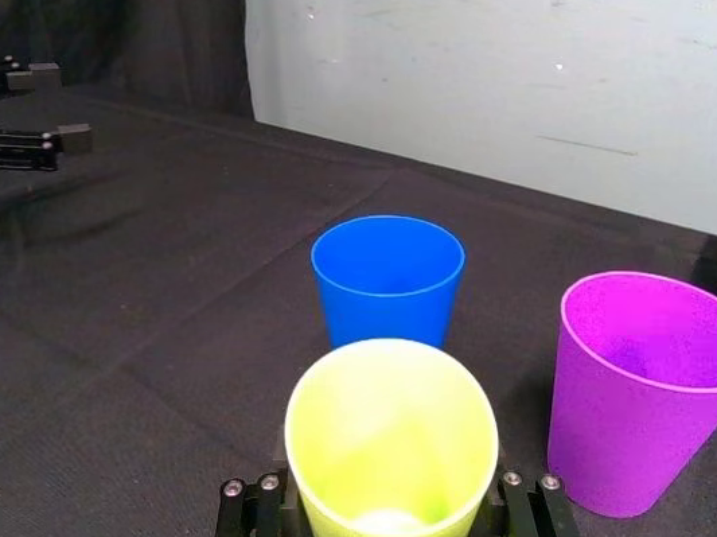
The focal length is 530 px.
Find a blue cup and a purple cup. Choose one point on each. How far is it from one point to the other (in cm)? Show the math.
Blue cup: at (386, 284), depth ~ 26.9 cm
Purple cup: at (643, 393), depth ~ 16.0 cm
Offset in the image plane ~ 7.8 cm
Depth offset = 26.9 - 16.0 = 10.9 cm
Distance = sqrt(offset in the image plane**2 + depth offset**2) = sqrt(7.8**2 + 10.9**2) = 13.4 cm
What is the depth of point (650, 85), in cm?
58.6
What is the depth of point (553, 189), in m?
0.711
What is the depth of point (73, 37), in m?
0.750
